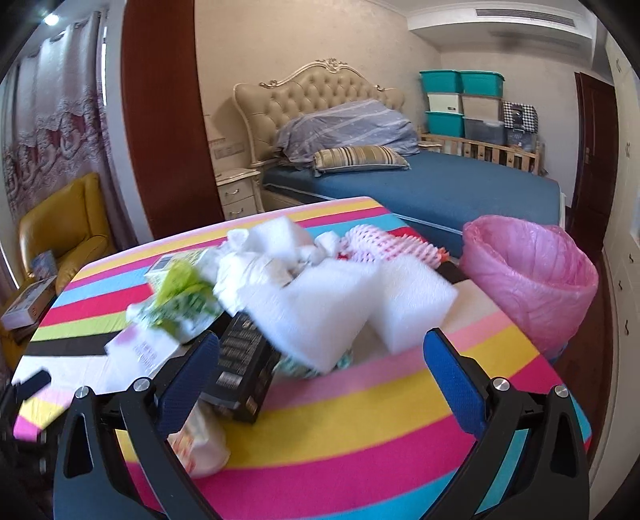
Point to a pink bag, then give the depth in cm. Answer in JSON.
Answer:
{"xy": [528, 280], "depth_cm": 19.9}

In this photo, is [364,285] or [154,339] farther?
[154,339]

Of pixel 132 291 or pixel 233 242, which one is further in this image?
pixel 132 291

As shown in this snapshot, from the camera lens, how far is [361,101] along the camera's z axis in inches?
72.08

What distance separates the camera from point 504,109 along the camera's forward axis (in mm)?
1892

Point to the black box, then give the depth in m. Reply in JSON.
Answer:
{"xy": [244, 364], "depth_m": 0.154}

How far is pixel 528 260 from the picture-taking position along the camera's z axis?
34.8 centimetres

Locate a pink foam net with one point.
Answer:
(384, 240)

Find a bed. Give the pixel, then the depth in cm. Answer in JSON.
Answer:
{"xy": [420, 188], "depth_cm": 100.3}

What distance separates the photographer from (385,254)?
23.9 cm

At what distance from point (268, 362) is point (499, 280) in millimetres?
258

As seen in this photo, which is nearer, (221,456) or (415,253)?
(221,456)

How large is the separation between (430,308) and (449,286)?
28mm

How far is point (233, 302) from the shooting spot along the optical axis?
0.665 feet

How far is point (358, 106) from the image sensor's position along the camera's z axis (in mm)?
1754

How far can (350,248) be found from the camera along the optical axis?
0.930 feet

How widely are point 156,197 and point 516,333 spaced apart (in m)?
0.917

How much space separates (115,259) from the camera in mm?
440

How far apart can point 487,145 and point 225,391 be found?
3417 millimetres

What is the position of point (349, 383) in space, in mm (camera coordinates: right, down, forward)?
(21, 92, 176)

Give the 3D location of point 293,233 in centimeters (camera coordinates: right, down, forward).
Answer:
(-3.1, -3.5, 26.7)
